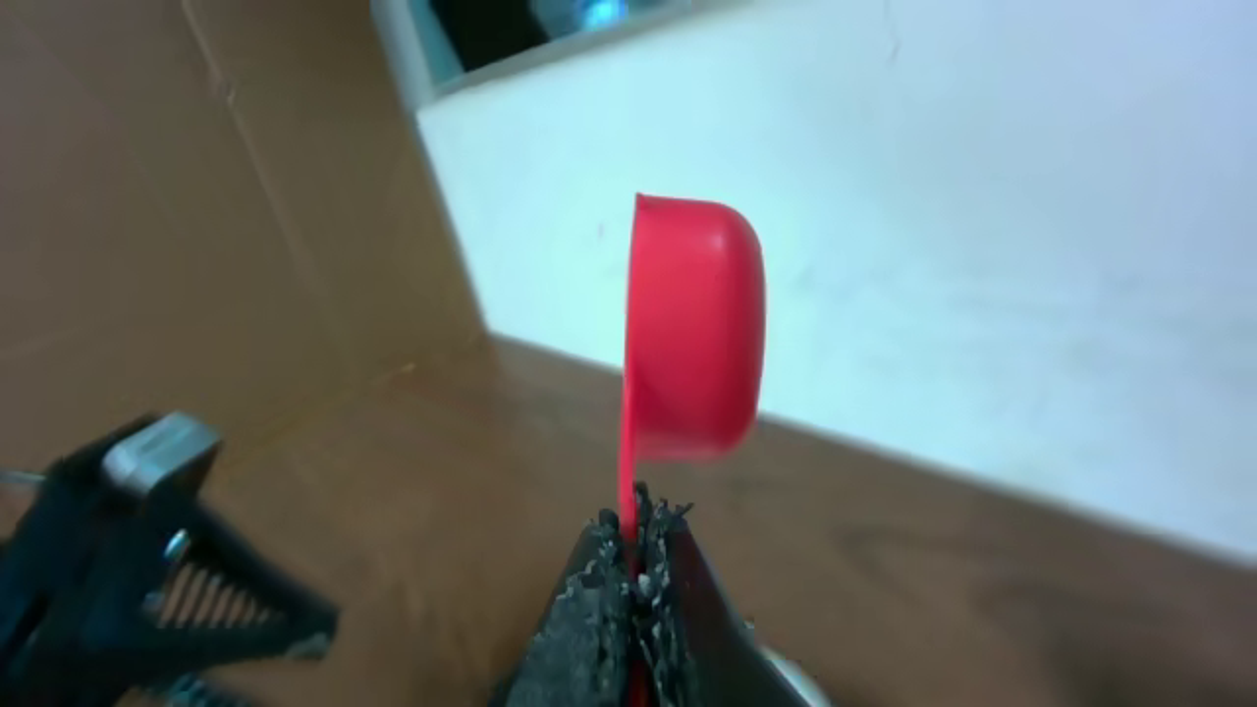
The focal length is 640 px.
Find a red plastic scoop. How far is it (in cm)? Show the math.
Position in the image: (696, 264)
Edges: (626, 366), (759, 374)
Size in the image = sqrt((759 - 626)**2 + (374 - 366)**2) = 133 px
Physical size ~ 2.2 cm
Depth = focal length * physical size / size in the image = 640 * 2.2 / 133 = 10.6 cm
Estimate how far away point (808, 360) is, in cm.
55.4
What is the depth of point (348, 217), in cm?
88.1
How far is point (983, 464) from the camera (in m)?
0.47
